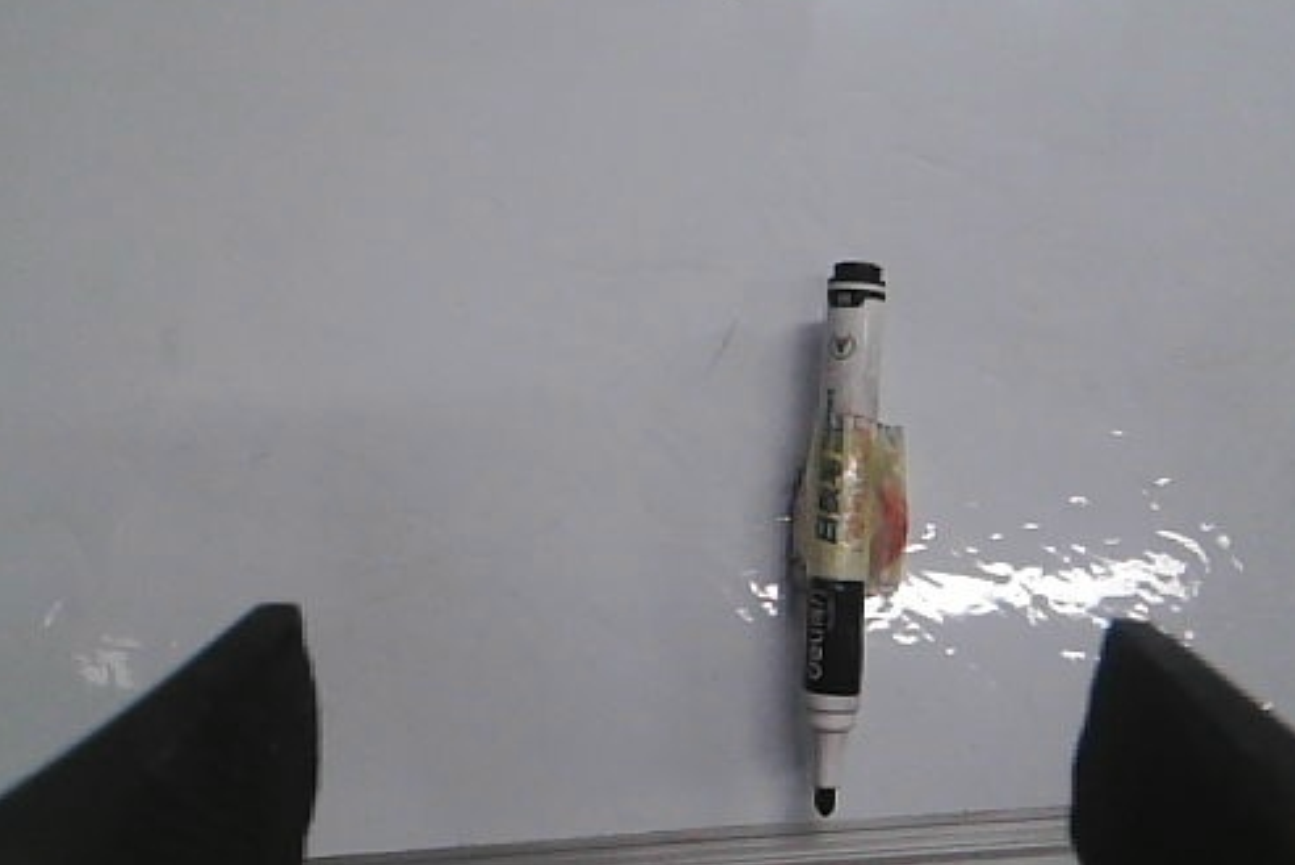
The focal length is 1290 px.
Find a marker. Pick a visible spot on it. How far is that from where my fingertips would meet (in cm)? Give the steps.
Where the fingertips would meet: pixel (698, 702), depth ≈ 11.6 cm
Marker: pixel (834, 524), depth ≈ 32.3 cm
Forward = object depth - fingertip depth = 32.3 - 11.6 = 20.7 cm
Right of the fingertips ≈ 3.3 cm
Down from the fingertips ≈ 1.5 cm
Distance = √(forward² + right² + down²) = √(20.7² + 3.3² + 1.5²) = 21.0 cm
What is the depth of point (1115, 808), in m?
0.106
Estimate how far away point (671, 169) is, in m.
0.363
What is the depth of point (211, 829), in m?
0.091
